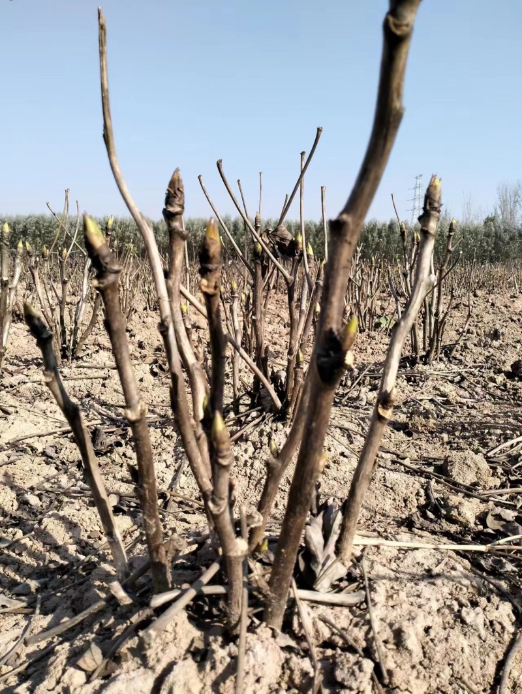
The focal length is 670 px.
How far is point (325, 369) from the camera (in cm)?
33.7
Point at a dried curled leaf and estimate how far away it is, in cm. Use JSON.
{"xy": [322, 547], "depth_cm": 47.6}
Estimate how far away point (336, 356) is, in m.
0.333
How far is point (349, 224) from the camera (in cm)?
32.0
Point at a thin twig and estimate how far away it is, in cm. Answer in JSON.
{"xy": [373, 621], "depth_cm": 45.4}
